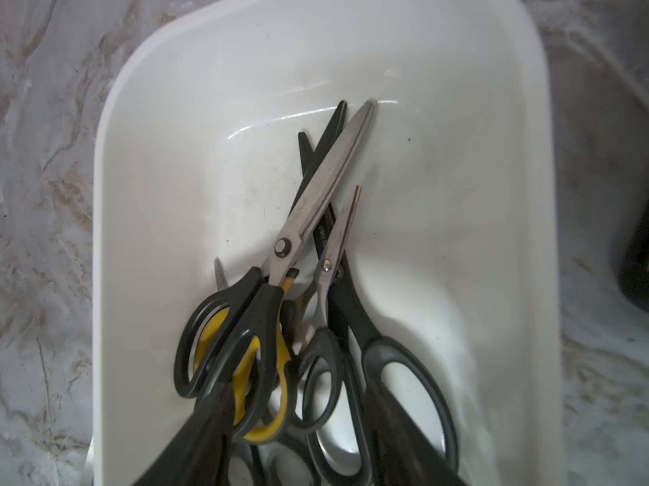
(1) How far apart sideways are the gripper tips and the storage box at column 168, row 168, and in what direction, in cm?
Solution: 7.6 to the left
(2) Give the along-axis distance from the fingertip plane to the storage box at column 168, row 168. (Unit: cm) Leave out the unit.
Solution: 9.2
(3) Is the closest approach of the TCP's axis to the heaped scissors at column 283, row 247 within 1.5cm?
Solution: nope
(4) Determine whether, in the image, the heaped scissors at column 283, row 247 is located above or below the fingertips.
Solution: above
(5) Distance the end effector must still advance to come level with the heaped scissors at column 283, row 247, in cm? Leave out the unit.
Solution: 4.6
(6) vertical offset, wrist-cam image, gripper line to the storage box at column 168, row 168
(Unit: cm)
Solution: 5.4 up
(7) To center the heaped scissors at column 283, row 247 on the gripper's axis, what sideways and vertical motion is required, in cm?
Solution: 0.9 to the left, then 3.1 up
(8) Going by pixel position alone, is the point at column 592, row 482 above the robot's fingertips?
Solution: nope
